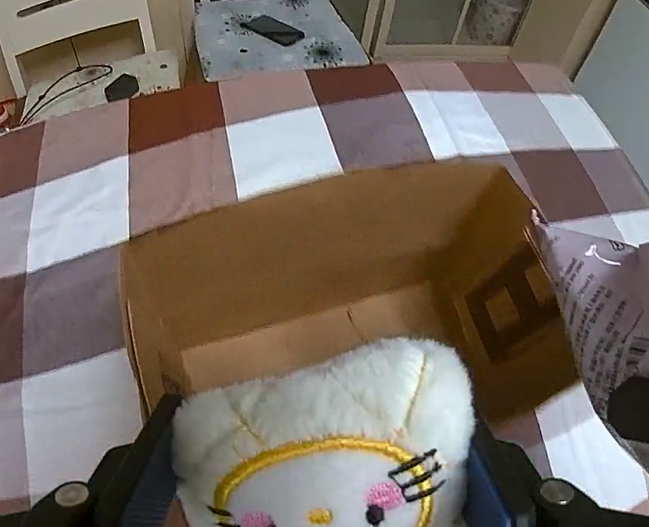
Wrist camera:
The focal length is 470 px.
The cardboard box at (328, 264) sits 329 millimetres from the camera.
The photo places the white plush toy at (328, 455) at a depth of 88 millimetres.
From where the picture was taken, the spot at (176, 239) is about 241 millimetres away.
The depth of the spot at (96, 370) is 346 millimetres.
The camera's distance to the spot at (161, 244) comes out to 238 millimetres.
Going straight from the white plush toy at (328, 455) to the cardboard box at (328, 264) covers 244 millimetres.
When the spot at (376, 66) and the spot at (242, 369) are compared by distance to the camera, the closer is the spot at (242, 369).
